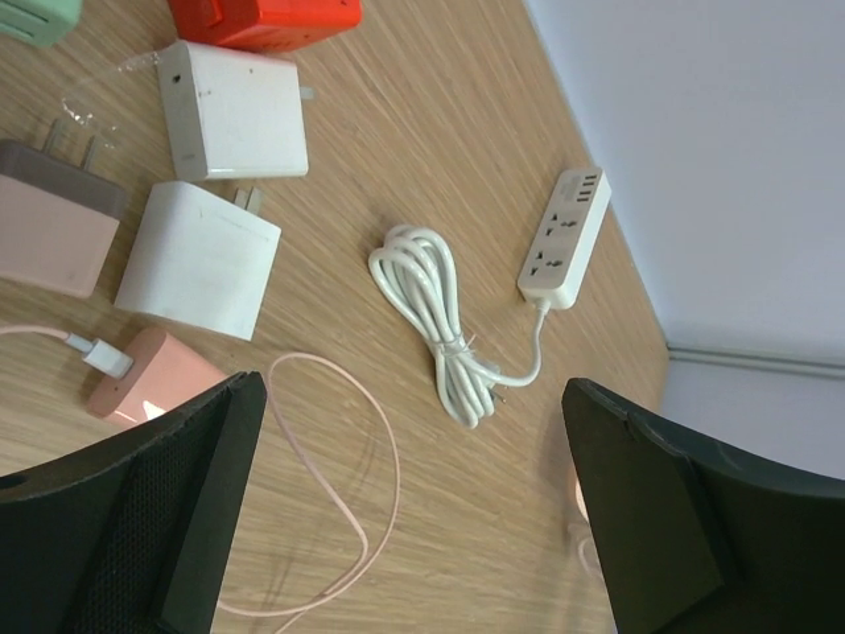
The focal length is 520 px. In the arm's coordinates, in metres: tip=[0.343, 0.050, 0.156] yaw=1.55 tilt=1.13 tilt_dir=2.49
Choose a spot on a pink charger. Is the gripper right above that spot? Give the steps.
Pink charger: at (139, 375)
Spot straight below the gripper: (196, 351)
Offset right in the image ≈ -0.025 m
Offset up in the image ≈ -0.008 m
Image right, in the arm's axes = (cos(yaw), sin(yaw)) = (cos(1.55), sin(1.55)) = (0.021, 1.000)
Image up, in the arm's axes = (-sin(yaw), cos(yaw)) = (-1.000, 0.021)
Move = offset right * image right + offset up * image up = -0.025 * (0.021, 1.000) + (-0.008) * (-1.000, 0.021) = (0.007, -0.025) m
New position = tip + move = (0.343, 0.050) + (0.007, -0.025) = (0.350, 0.025) m
Distance to move = sqrt(0.007^2 + (-0.025)^2) = 0.026 m
Lined up (within 0.02 m)? 0.026 >= 0.02, so no
